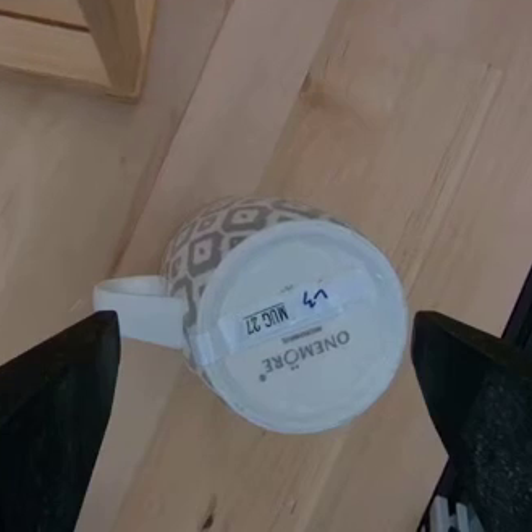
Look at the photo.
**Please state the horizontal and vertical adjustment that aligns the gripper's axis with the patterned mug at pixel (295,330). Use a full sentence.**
To line the gripper up with the patterned mug at pixel (295,330) in its own frame, it should move 1.0cm to the right and 2.2cm down.

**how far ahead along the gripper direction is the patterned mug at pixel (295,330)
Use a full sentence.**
The forward distance from the fingertips along the tool axis to the patterned mug at pixel (295,330) is 4.2cm.

